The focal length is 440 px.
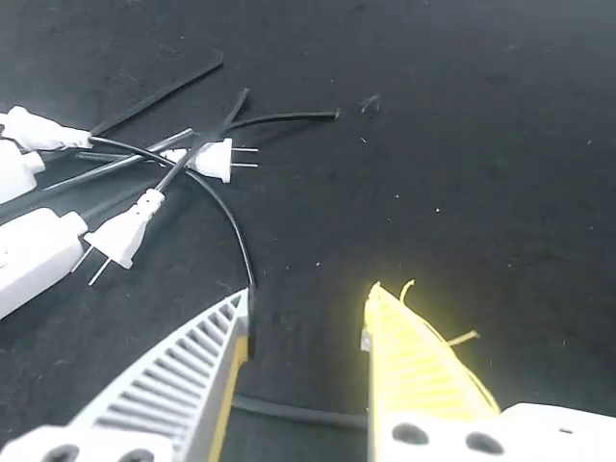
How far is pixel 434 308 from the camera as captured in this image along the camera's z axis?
208 millimetres

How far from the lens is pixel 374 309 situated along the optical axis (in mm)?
117

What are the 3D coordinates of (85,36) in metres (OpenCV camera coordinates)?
(-0.149, -0.132, 0.309)

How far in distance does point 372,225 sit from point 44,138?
175mm

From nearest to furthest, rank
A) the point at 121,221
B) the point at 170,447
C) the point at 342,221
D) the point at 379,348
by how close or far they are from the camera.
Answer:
the point at 170,447
the point at 379,348
the point at 121,221
the point at 342,221

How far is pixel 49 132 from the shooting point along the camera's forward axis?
22.5 centimetres

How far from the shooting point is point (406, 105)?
28.8 centimetres

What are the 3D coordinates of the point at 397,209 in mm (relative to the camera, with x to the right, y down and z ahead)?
(55, -8, 239)

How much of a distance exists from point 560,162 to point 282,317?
196 millimetres

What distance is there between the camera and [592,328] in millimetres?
207

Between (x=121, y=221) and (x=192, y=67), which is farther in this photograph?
(x=192, y=67)

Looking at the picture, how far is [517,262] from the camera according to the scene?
225 millimetres

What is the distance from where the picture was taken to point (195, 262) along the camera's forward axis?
8.38 inches

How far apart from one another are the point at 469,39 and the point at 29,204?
0.32 m

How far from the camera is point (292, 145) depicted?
0.26 metres

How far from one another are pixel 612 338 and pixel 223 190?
0.20 m

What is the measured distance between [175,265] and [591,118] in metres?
0.28

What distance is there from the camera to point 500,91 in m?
0.30

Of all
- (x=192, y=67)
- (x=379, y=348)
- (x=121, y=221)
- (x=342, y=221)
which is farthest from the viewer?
(x=192, y=67)

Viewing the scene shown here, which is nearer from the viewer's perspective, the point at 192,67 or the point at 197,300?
the point at 197,300

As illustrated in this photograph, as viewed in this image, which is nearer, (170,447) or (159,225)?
(170,447)

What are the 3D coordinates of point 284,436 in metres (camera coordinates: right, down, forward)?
(-0.005, 0.084, 0.173)

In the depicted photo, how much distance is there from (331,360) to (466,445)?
0.12 metres
